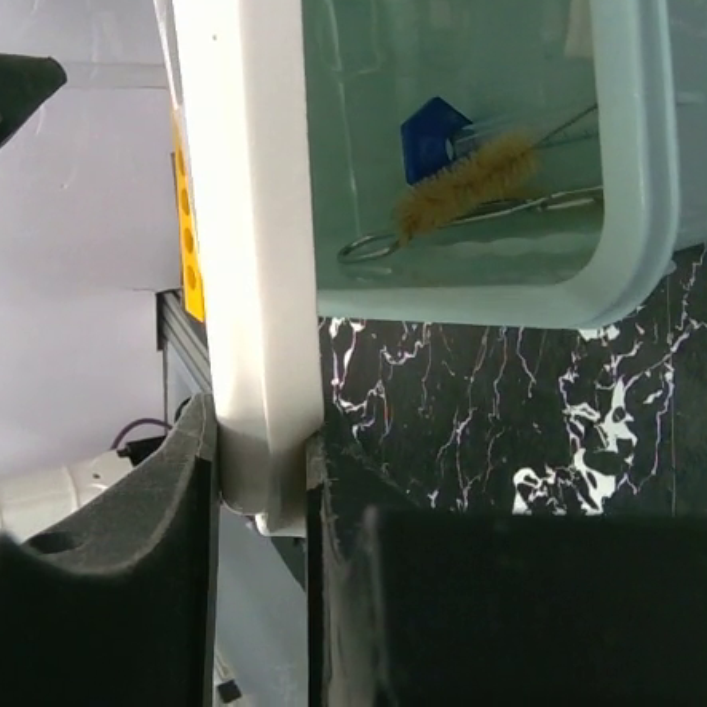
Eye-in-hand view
- distance gripper fingertips→the teal bin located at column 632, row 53?
A: 110 mm
B: 27 mm
C: 54 mm
- A: 110 mm
